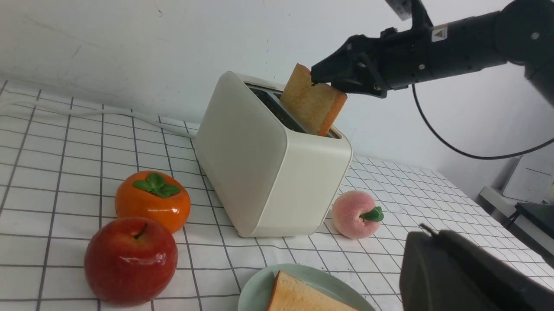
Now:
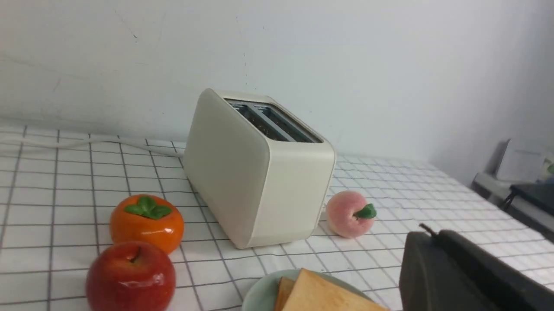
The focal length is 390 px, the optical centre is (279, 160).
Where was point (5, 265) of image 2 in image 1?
[7, 227]
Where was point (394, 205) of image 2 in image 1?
[400, 211]
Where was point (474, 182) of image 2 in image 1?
[480, 196]
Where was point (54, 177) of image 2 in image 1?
[63, 144]
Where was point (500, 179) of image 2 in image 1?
[506, 196]
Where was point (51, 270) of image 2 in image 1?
[50, 237]
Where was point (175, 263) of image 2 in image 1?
[177, 244]
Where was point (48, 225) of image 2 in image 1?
[53, 191]
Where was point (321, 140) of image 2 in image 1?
[339, 136]
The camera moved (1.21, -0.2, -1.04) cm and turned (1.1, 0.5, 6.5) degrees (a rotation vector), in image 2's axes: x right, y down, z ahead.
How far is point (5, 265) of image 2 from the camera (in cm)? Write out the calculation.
Same point in image 1: (7, 227)
Lens distortion: small
Corrected for the turn = (7, 227) rotated by (-1.1, -0.5, -6.5) degrees = (11, 266)
Parallax in x = 11 - 5 = 6 px, too small to triangulate
Estimated depth ~ 37.5 cm
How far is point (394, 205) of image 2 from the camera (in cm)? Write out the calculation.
Same point in image 1: (400, 211)
Lens distortion: small
Corrected for the turn = (400, 211) rotated by (-1.1, -0.5, -6.5) degrees = (402, 205)
Parallax in x = 402 - 394 = 8 px, too small to triangulate
Estimated depth ~ 80.7 cm
